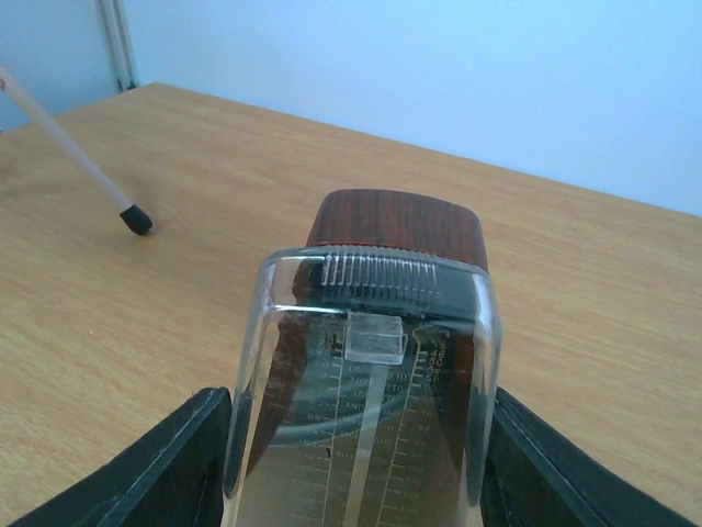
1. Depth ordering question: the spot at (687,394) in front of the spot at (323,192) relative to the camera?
Yes.
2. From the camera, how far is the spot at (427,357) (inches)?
2.9 in.
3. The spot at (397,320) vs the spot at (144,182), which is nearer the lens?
The spot at (397,320).
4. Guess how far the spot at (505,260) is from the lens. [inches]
16.6 in.
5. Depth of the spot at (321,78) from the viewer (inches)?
24.6 in.
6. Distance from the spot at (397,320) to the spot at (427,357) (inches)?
0.3 in.
